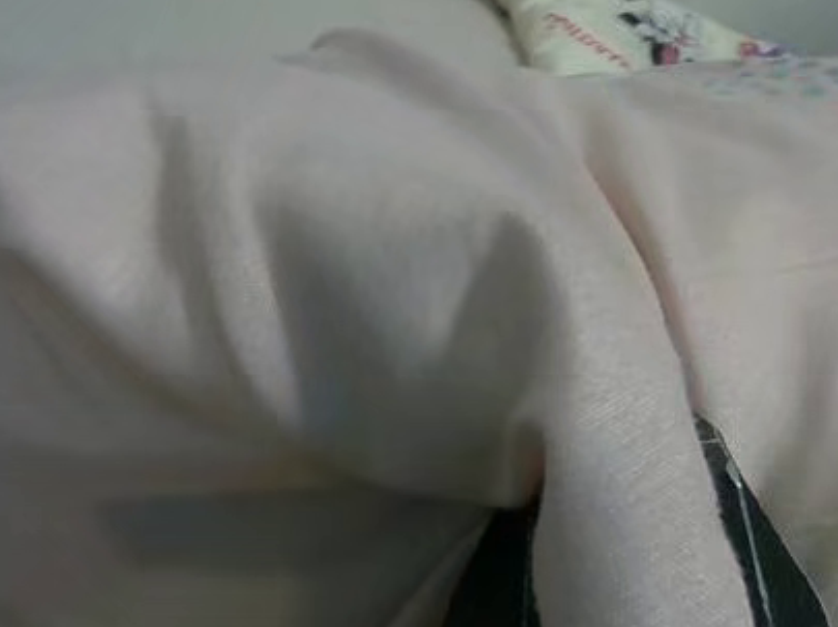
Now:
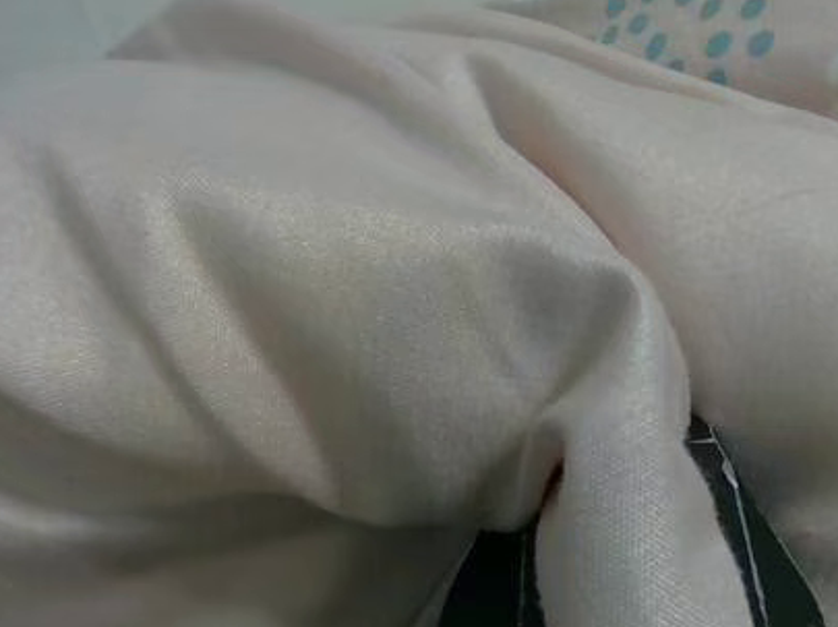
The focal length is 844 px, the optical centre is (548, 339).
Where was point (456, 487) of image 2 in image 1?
moved
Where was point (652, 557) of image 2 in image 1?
moved
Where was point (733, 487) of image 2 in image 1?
on the gripper
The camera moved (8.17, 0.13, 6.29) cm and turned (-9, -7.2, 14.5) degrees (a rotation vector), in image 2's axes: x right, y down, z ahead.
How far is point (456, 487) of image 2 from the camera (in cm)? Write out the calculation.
In image 1: it moved, so can't triangulate
Depth ≈ 7.7 cm
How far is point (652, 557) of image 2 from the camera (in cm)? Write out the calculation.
In image 1: it moved, so can't triangulate
Depth ≈ 6.4 cm
